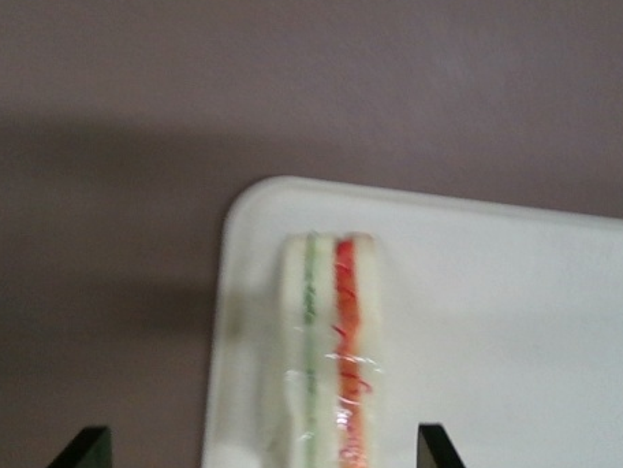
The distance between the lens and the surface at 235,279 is thirty centimetres.
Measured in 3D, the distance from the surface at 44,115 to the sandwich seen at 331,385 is twenty centimetres.
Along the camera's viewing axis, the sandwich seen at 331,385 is twenty-four centimetres out.
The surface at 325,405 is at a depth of twenty-four centimetres.
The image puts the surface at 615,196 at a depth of thirty-one centimetres.
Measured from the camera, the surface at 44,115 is twenty-eight centimetres away.
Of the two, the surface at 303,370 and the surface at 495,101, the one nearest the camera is the surface at 303,370.
